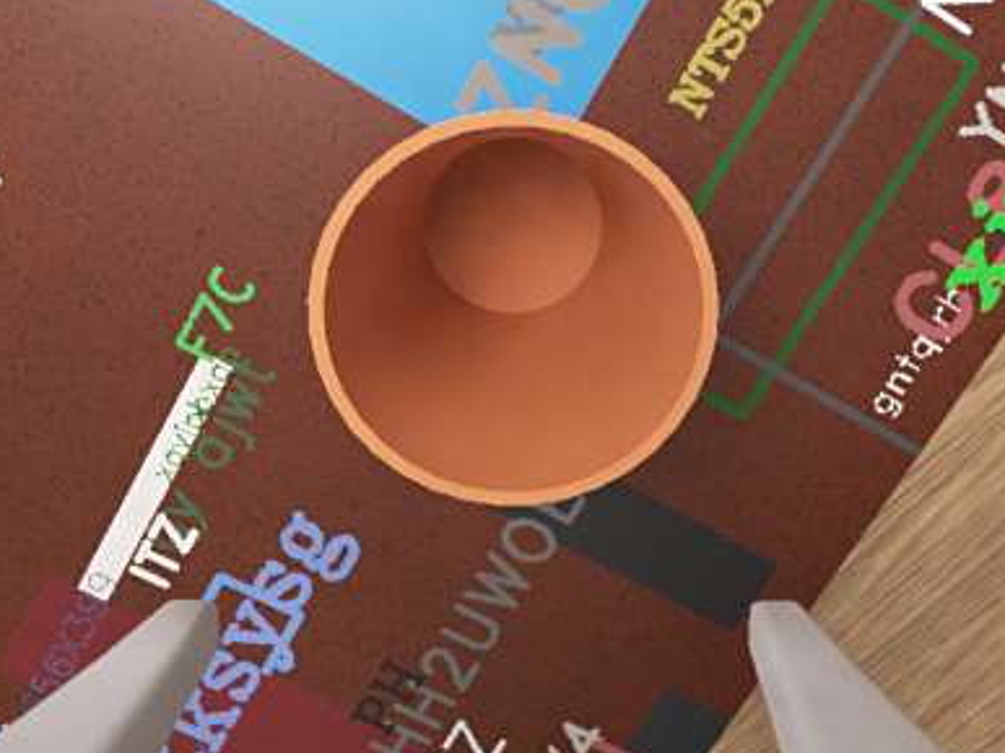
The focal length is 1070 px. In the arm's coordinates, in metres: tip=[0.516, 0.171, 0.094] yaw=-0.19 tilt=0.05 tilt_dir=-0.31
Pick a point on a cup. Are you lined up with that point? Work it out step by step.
Cup: at (512, 307)
Spot straight below the gripper: (498, 283)
Gap right in the image ≈ 0.004 m
Gap up in the image ≈ -0.007 m
Image right, in the arm's axes = (cos(yaw), sin(yaw)) = (cos(-0.19), sin(-0.19)) = (0.982, -0.189)
Image up, in the arm's axes = (-sin(yaw), cos(yaw)) = (0.189, 0.982)
Move = gap right × image right + gap up × image up = 0.004 × (0.982, -0.189) + (-0.007) × (0.189, 0.982) = (0.003, -0.008) m
Goal = tip + move = (0.516, 0.171) + (0.003, -0.008) = (0.519, 0.163) m
Length of the move = √(0.003² + (-0.008)²) = 0.009 m
Lined up (within 0.02 m)? 0.009 < 0.02, so yes
